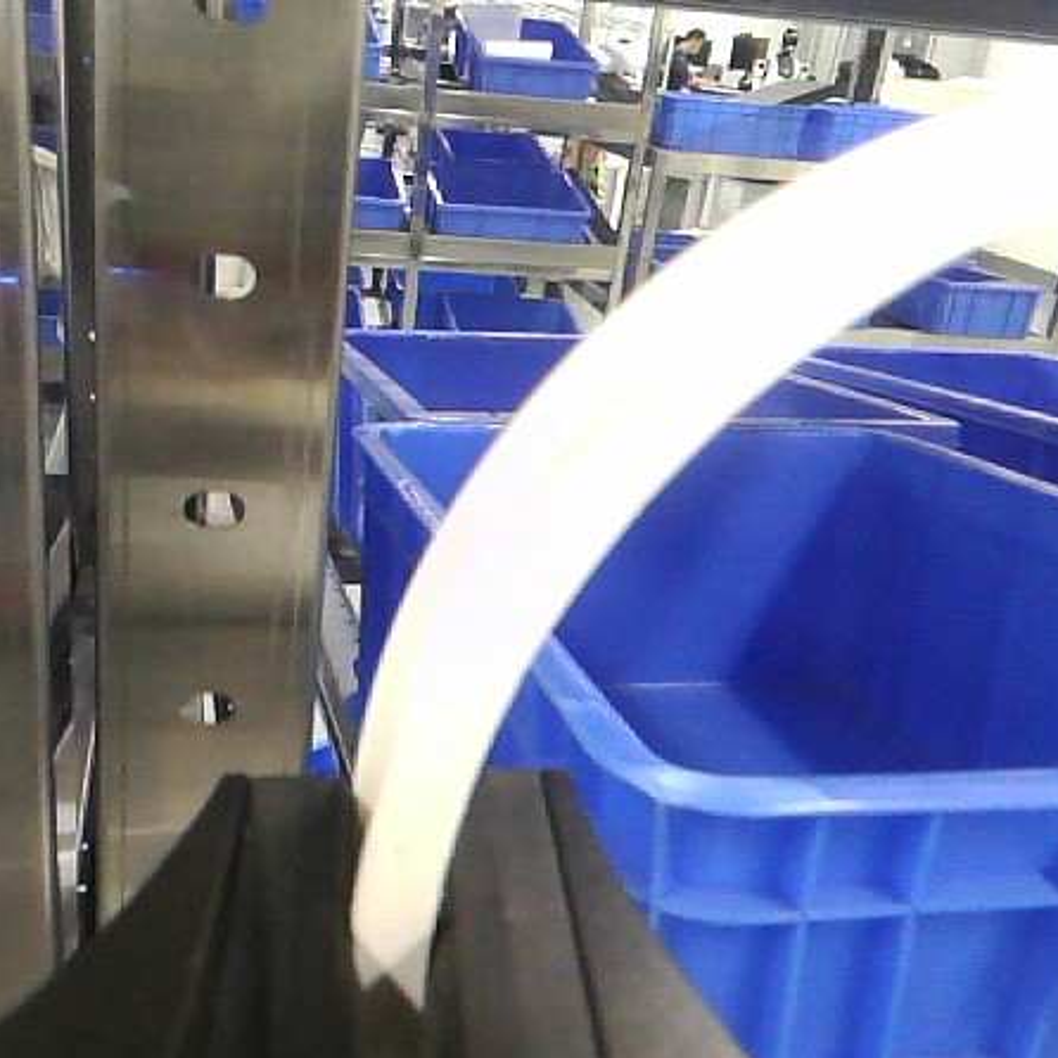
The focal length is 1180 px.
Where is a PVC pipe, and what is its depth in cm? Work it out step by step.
Position in the image: (636, 404)
Edge pixels: (364, 824), (1015, 91)
Size in the image = √((1015 - 364)² + (824 - 91)²) = 980 px
Real size ≈ 7.6 cm
Distance = focal length · real size / size in the image = 1180 · 7.6 / 980 = 9.2 cm
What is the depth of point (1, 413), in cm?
21.8
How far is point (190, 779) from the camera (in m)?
0.26
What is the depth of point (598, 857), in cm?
9.3
